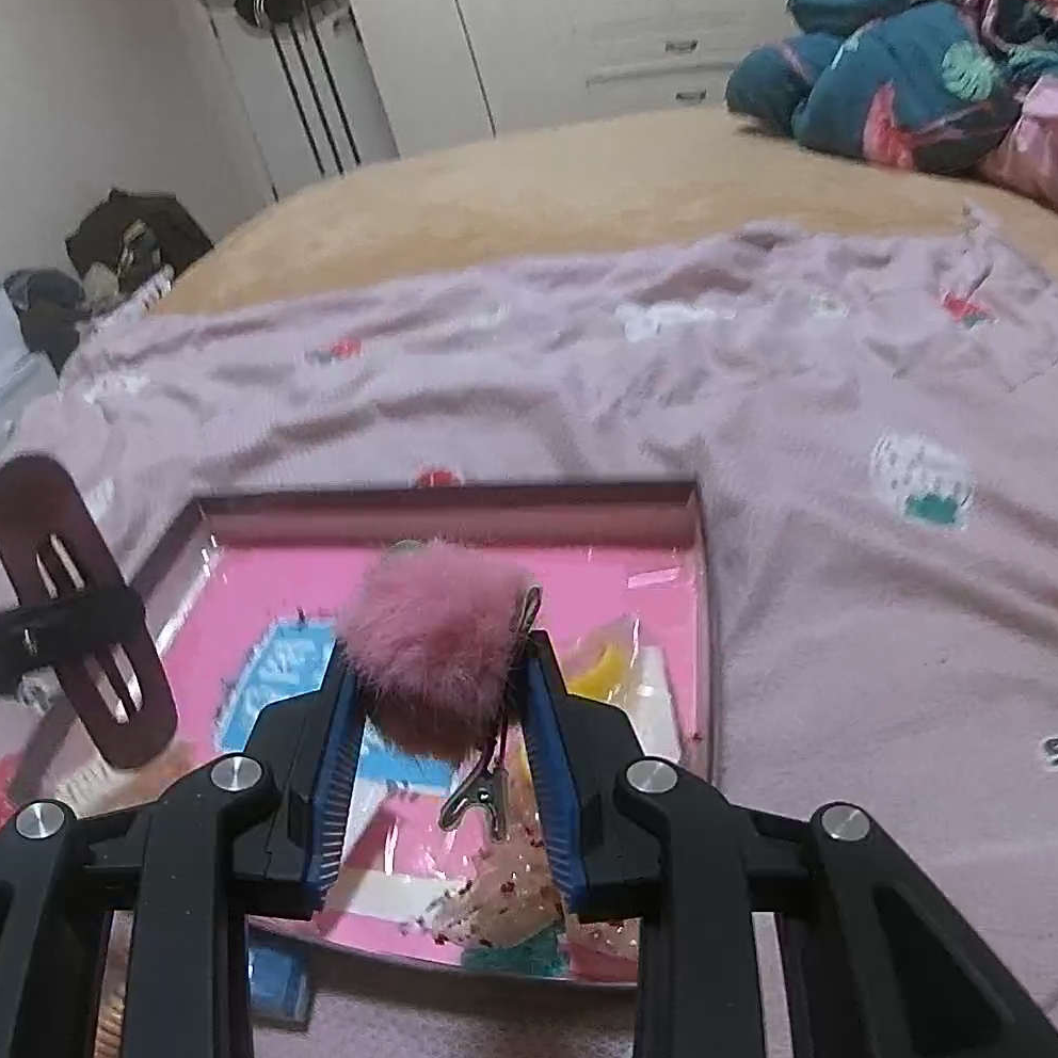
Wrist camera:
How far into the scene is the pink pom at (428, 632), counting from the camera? 10.4 centimetres.
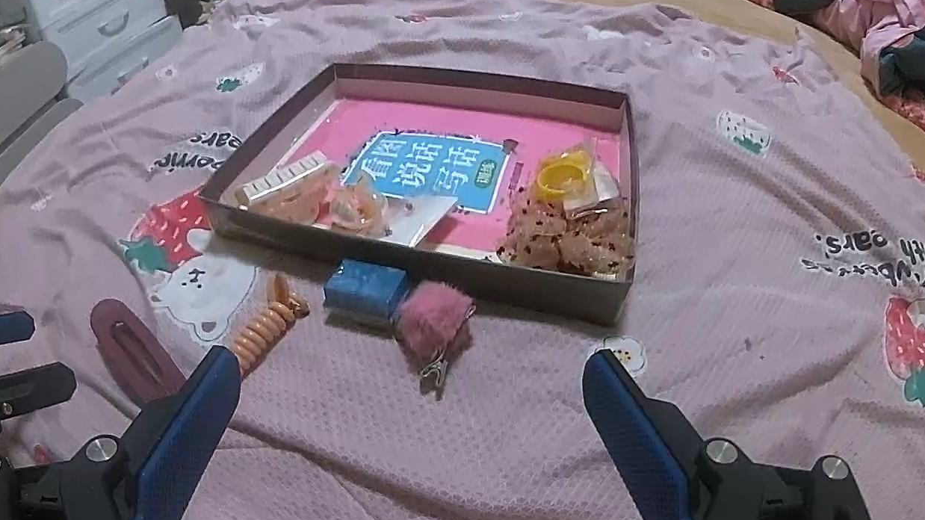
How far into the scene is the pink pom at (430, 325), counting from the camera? 22.9 centimetres.
